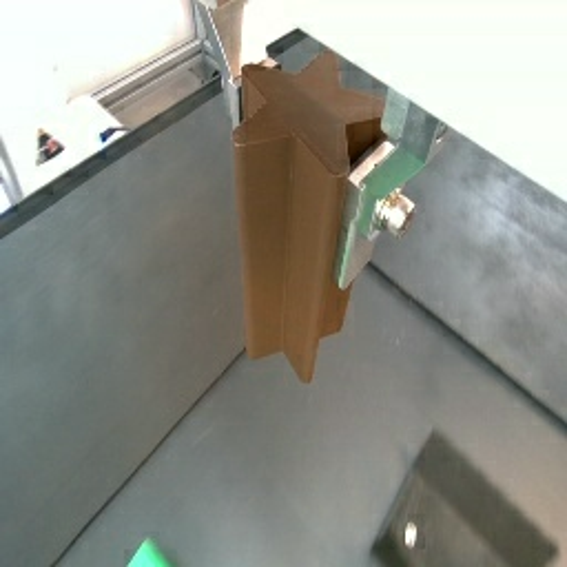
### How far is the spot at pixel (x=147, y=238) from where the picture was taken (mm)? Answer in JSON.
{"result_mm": 361}

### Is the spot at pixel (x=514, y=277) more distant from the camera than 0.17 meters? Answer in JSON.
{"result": true}

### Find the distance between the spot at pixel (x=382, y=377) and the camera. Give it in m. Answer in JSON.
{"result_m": 0.414}

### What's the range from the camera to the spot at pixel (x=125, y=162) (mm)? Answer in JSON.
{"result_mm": 350}

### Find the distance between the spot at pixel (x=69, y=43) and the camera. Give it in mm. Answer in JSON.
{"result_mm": 699}

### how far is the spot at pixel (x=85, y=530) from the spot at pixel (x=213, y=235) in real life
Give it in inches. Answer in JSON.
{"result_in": 10.2}

